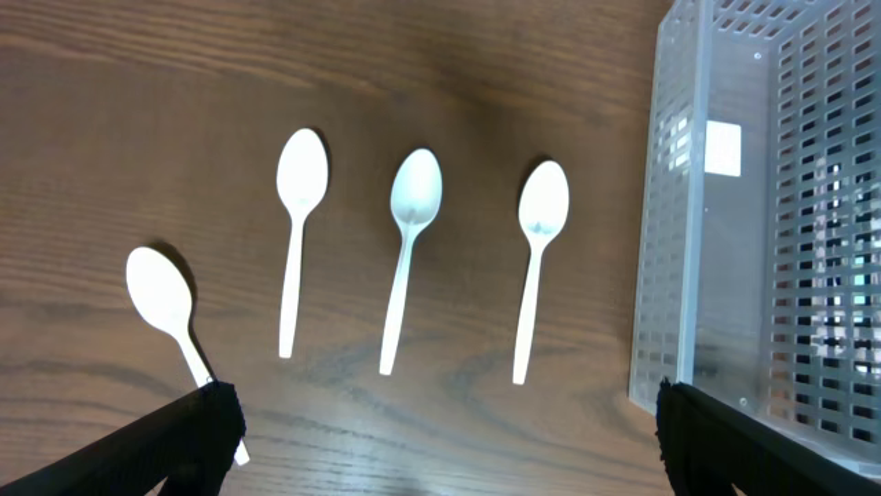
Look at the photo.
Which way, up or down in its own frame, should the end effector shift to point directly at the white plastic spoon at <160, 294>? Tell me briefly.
Move the gripper down.
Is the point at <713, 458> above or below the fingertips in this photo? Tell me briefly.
The point at <713, 458> appears below the fingertips in the photo.
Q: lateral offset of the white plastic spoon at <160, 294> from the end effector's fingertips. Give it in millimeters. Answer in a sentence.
The off-center distance of the white plastic spoon at <160, 294> from the gripper centerline is 202 mm to the left.
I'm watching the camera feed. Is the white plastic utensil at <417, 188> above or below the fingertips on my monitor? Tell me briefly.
In the image, the white plastic utensil at <417, 188> is above the fingertips.
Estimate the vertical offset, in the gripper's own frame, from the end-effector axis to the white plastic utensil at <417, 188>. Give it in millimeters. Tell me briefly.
Shift 34 mm down.
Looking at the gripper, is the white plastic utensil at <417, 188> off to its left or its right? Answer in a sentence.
Relative to the end effector, the white plastic utensil at <417, 188> falls on the left.
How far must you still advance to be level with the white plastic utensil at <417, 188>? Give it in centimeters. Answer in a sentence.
To be level with the white plastic utensil at <417, 188>, the gripper must still advance 24.9 cm.
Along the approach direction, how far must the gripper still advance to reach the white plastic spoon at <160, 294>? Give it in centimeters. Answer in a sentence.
Only counting the approach direction, the white plastic spoon at <160, 294> is forward of the fingertip plane by 19.8 cm.
